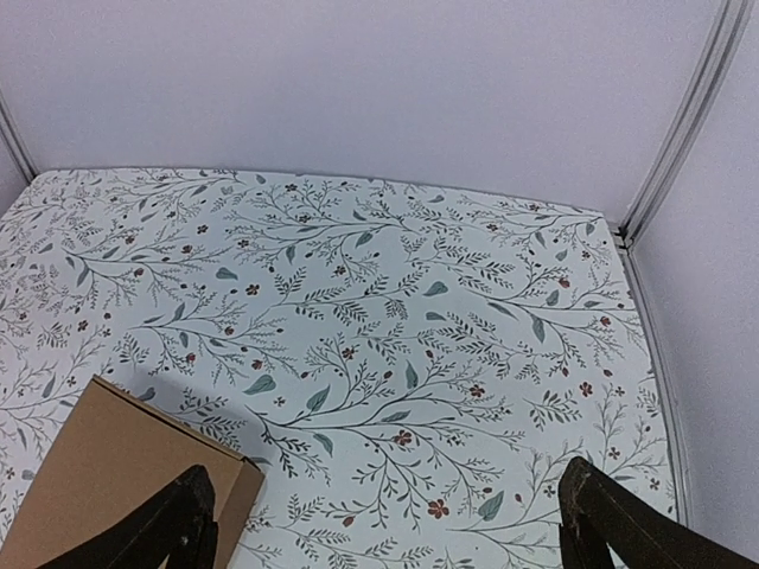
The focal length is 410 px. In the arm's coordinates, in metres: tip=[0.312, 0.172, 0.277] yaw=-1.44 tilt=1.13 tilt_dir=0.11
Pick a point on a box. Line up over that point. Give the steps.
Box: pixel (116, 451)
Spot straight below the gripper: (374, 542)
Offset right in the image ≈ -0.220 m
Offset up in the image ≈ 0.049 m
Image right, in the arm's axes = (cos(yaw), sin(yaw)) = (cos(-1.44), sin(-1.44)) = (0.130, -0.991)
Image up, in the arm's axes = (-sin(yaw), cos(yaw)) = (0.991, 0.130)
Move = offset right × image right + offset up × image up = -0.220 × (0.130, -0.991) + 0.049 × (0.991, 0.130) = (0.020, 0.224) m
New position = tip + move = (0.312, 0.172) + (0.020, 0.224) = (0.332, 0.396) m
Distance to move = √(0.020² + 0.224²) = 0.225 m
Already lined up (within 0.02 m)? 0.225 ≥ 0.02, so no
